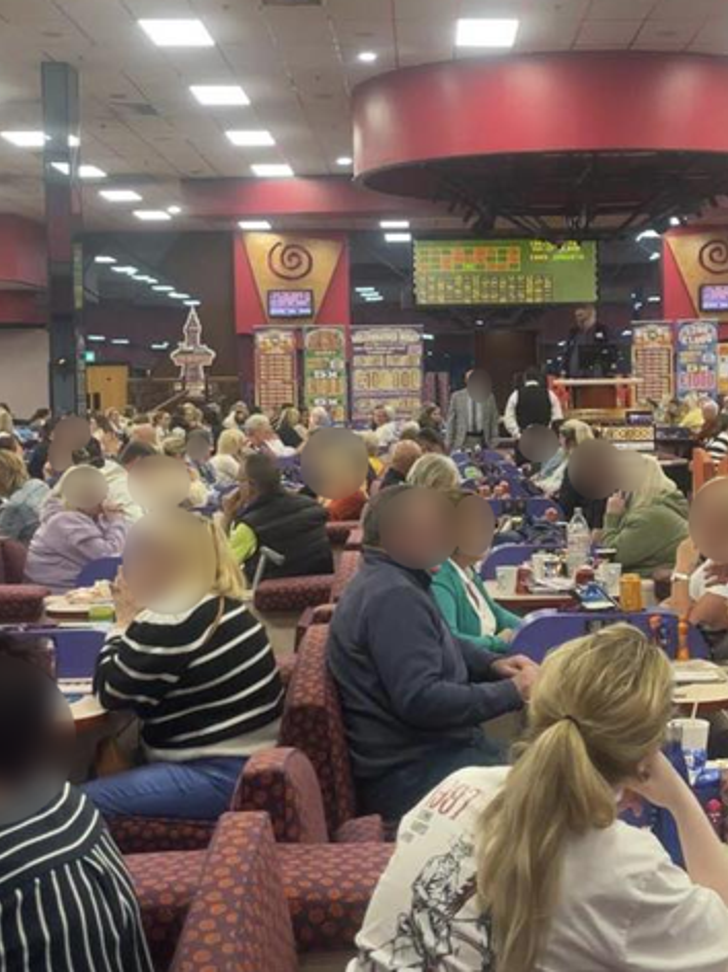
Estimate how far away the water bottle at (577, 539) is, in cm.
632.8
